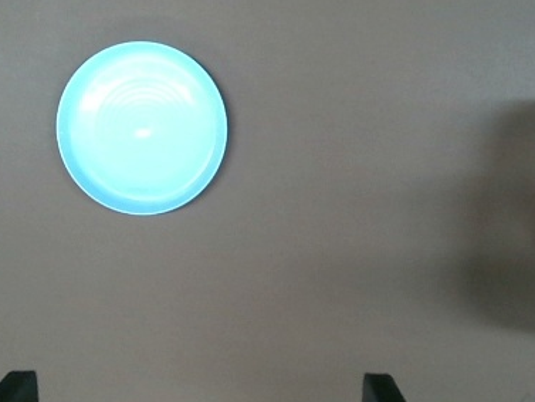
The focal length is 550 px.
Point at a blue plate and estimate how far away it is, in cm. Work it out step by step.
Location: (139, 115)
Edge pixels: (141, 41), (141, 213)
Size in the image = 213 - 41 = 172 px
Actual size ≈ 18.5 cm
Depth = focal length · actual size / size in the image = 550 · 18.5 / 172 = 59.2 cm
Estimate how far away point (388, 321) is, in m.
0.63
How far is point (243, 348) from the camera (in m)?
0.64
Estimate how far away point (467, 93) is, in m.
0.59
